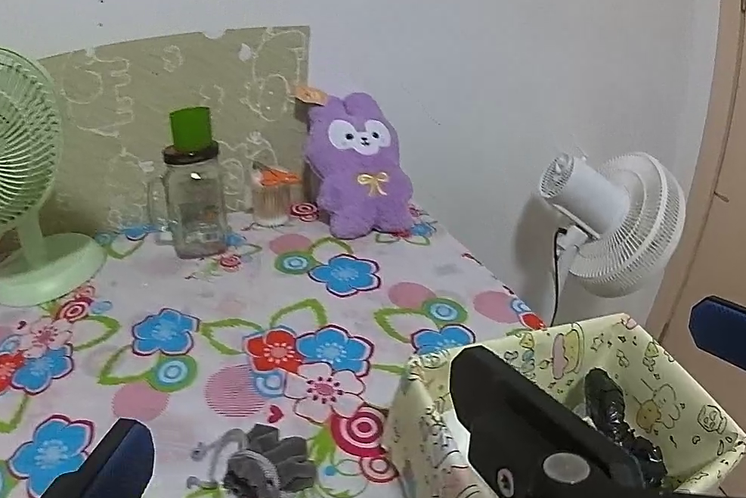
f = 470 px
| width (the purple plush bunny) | 0.12 metres |
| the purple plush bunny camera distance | 0.61 metres |
